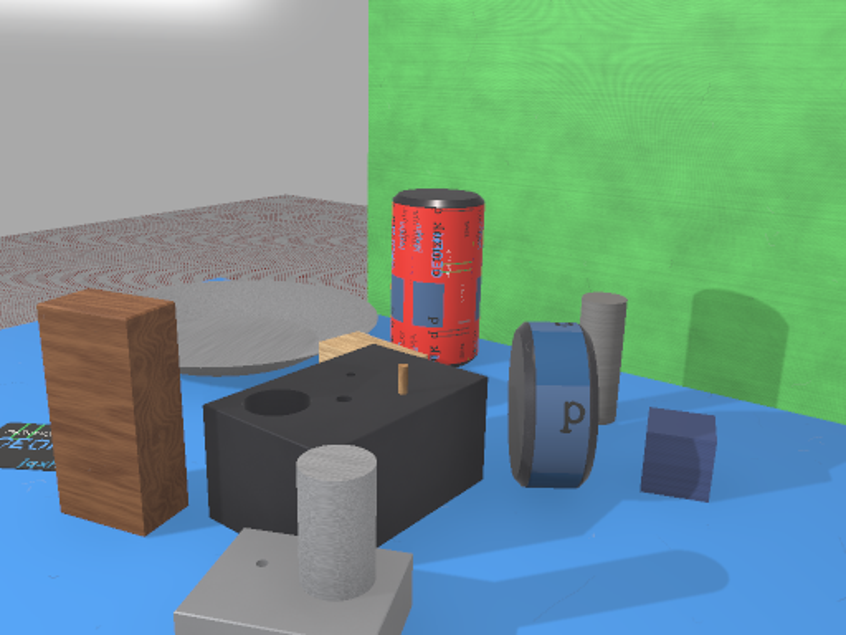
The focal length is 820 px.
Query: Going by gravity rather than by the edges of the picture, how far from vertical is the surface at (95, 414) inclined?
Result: 0°.
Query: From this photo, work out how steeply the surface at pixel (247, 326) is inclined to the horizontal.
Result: 0°.
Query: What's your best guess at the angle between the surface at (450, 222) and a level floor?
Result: 90°.
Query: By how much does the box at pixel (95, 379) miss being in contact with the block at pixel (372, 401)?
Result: 1.5 centimetres.
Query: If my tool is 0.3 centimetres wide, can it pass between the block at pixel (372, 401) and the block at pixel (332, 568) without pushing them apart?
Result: Yep.
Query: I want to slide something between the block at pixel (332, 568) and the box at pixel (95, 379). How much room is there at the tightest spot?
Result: 6.0 centimetres.
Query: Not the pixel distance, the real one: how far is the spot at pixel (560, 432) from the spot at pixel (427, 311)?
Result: 21.0 centimetres.
